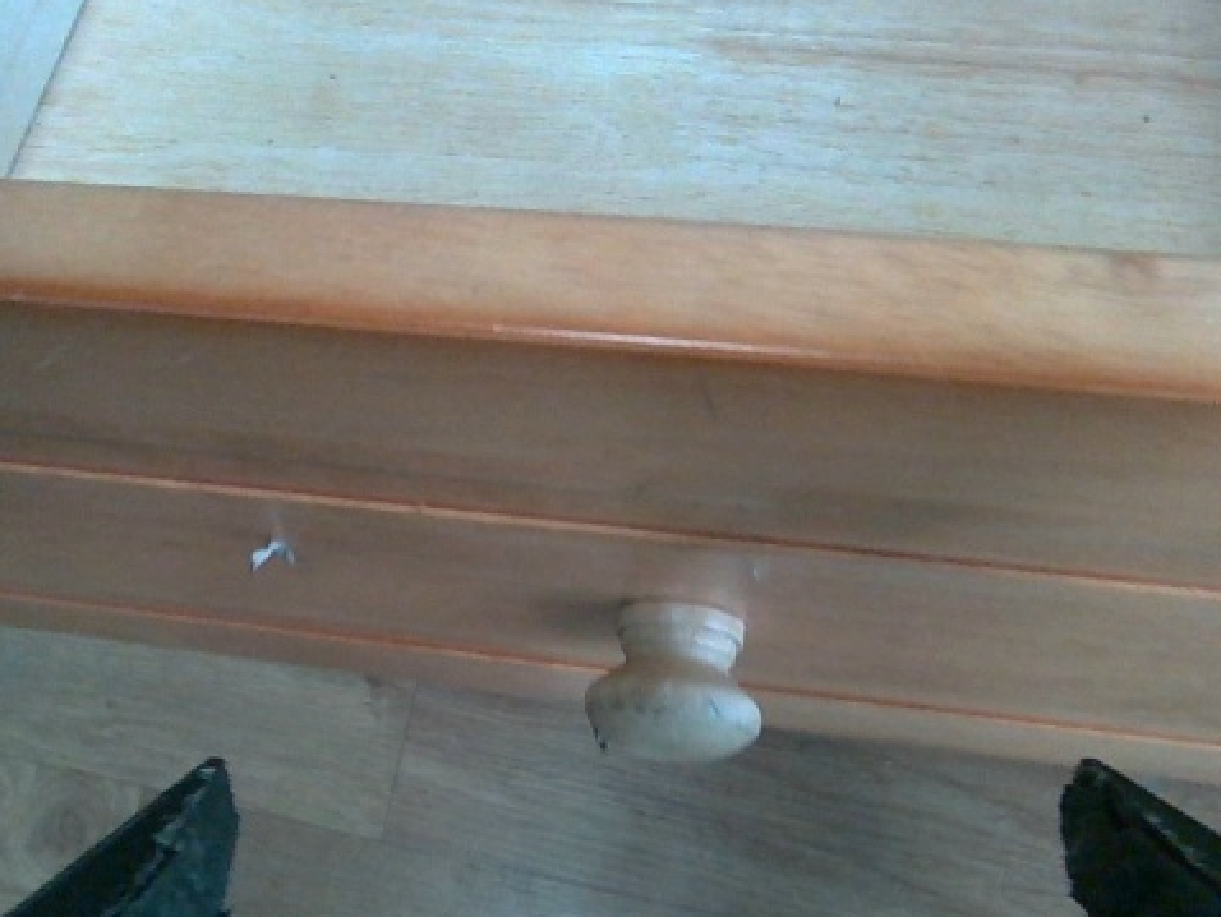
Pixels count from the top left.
<question>Please report the distance between the lens and the round knob. In inches, please. Tell me briefly.</question>
<answer>About 5.3 inches from the camera.</answer>
<question>Find the true width of the round knob. In inches, please. Tell me briefly.</question>
<answer>0.8 inches wide.</answer>
